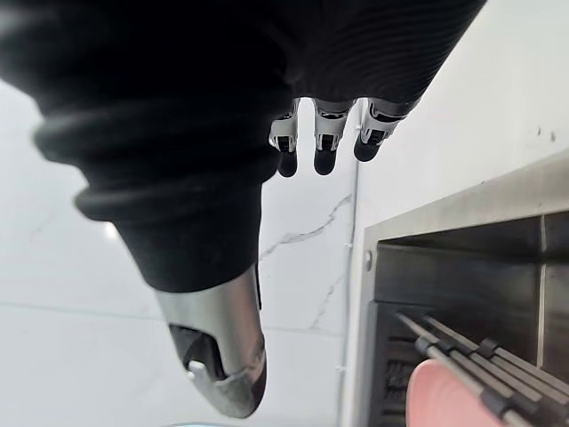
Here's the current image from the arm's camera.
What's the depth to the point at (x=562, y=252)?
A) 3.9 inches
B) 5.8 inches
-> B
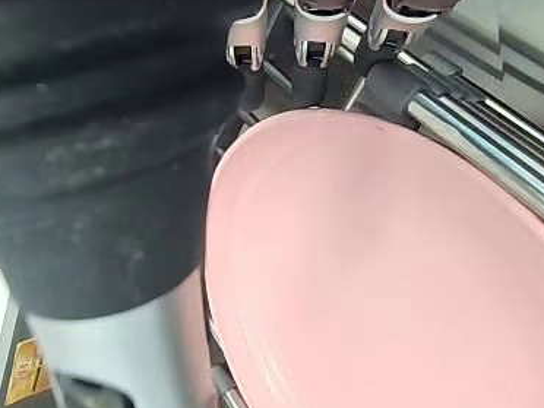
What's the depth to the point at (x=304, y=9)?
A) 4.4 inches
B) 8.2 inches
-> A
